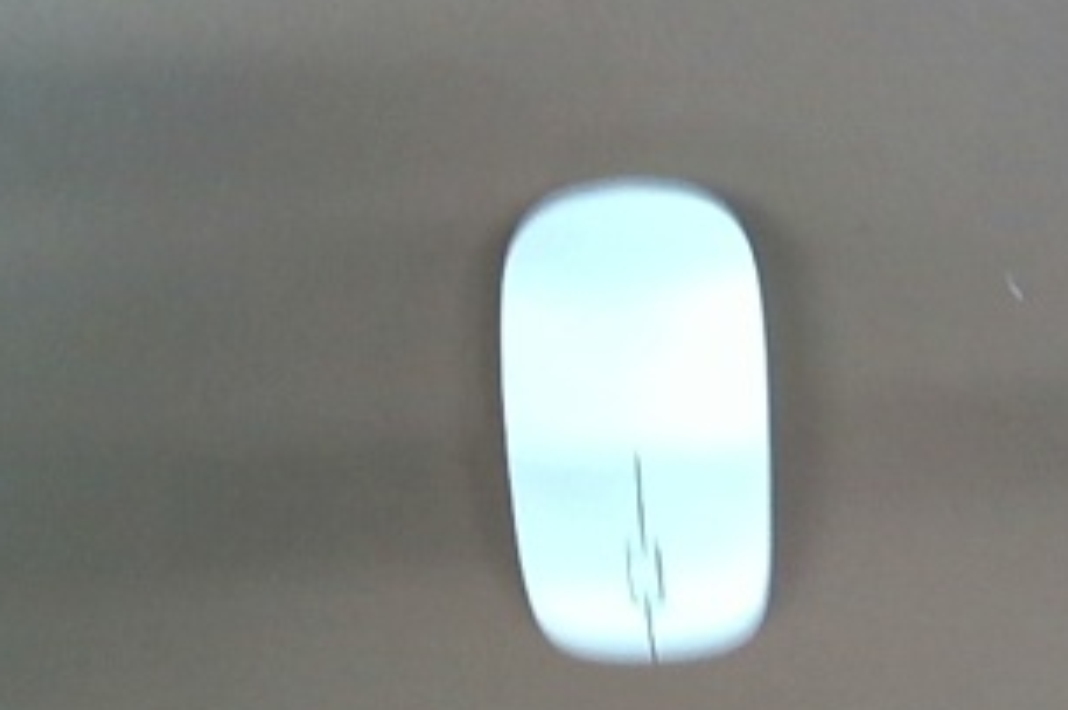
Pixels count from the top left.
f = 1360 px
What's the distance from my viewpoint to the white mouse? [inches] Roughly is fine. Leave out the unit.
12
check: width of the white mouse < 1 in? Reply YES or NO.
NO
